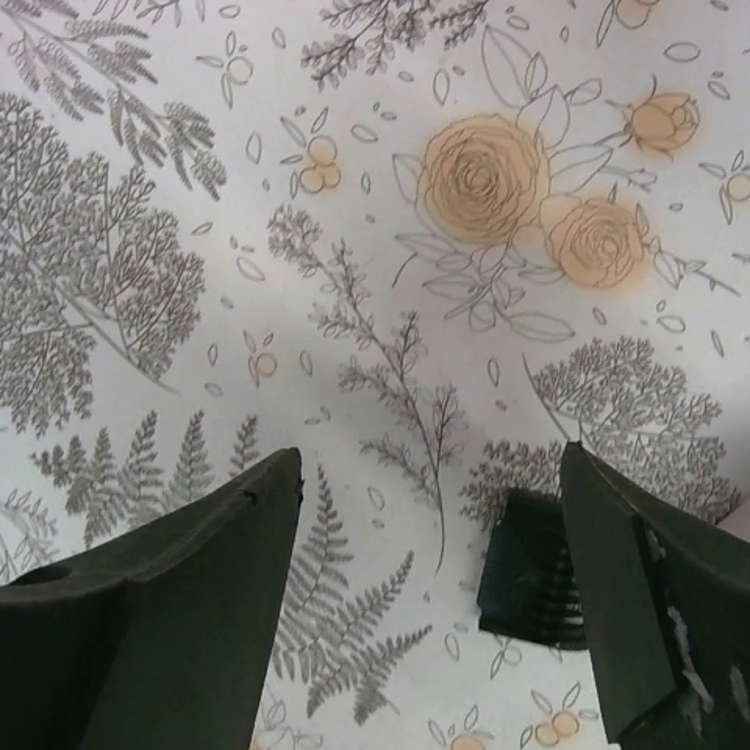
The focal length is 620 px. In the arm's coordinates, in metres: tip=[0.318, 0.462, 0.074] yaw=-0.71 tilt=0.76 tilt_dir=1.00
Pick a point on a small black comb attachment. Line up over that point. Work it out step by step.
Small black comb attachment: at (527, 594)
Where the gripper would land: (455, 419)
Offset right in the image ≈ 0.024 m
Offset up in the image ≈ -0.054 m
Image right, in the arm's axes = (cos(yaw), sin(yaw)) = (cos(-0.71), sin(-0.71)) = (0.758, -0.652)
Image up, in the arm's axes = (-sin(yaw), cos(yaw)) = (0.652, 0.758)
Move = offset right × image right + offset up × image up = 0.024 × (0.758, -0.652) + (-0.054) × (0.652, 0.758) = (-0.017, -0.057) m
New position = tip + move = (0.318, 0.462) + (-0.017, -0.057) = (0.301, 0.405) m
Length of the move = √((-0.017)² + (-0.057)²) = 0.059 m
Lined up before the move (within 0.02 m)? 0.059 ≥ 0.02, so no
